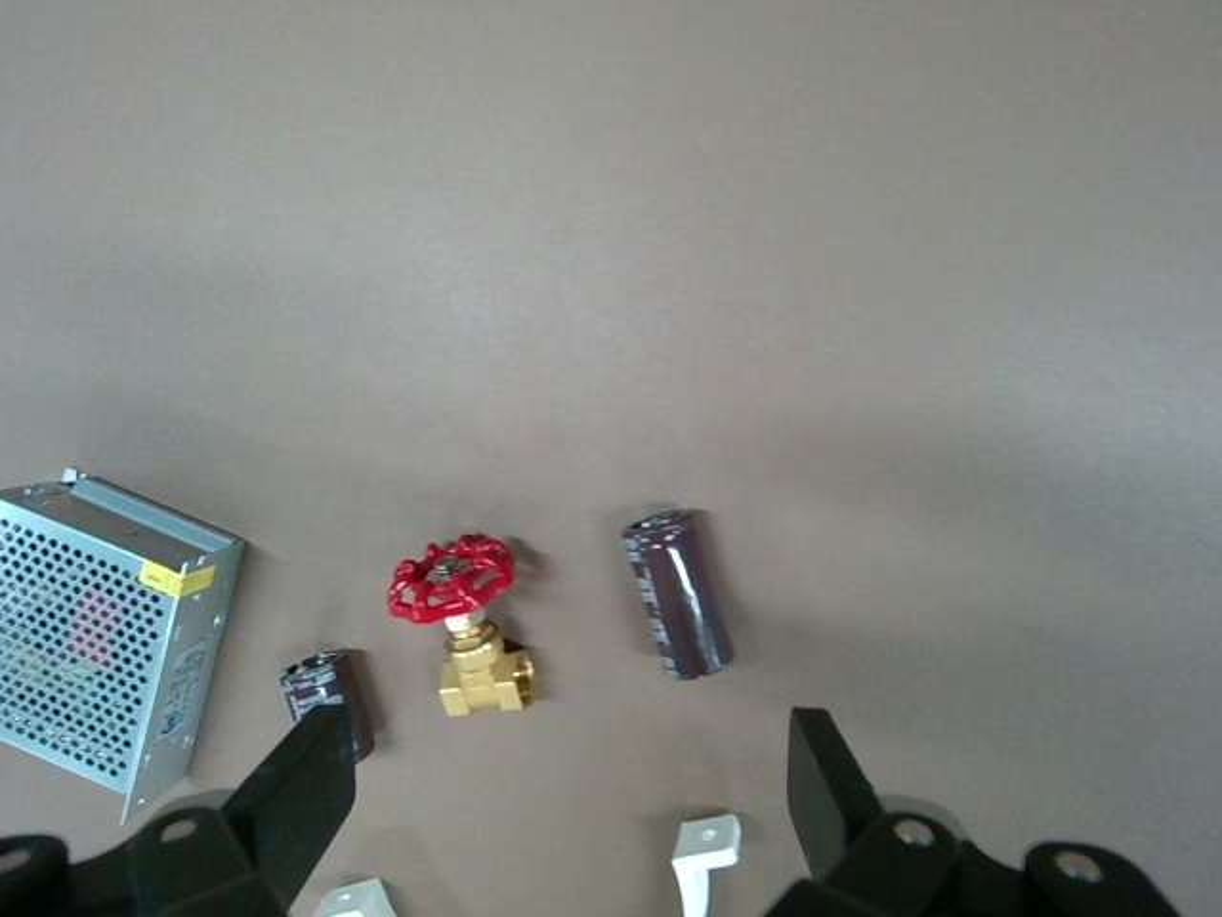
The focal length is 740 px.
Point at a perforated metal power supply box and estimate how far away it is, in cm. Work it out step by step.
Position in the image: (105, 631)
Endpoints: (59, 767), (130, 491)
Apparent size = √((130 − 59)² + (767 − 491)²) = 285 px
Actual size ≈ 12.5 cm
Distance from the camera = focal length × actual size ÷ apparent size = 740 × 12.5 ÷ 285 = 32.5 cm
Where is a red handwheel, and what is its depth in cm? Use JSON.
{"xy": [455, 593], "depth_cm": 27.8}
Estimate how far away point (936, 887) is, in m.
0.09
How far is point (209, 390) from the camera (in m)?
0.33
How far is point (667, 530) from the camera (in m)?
0.28
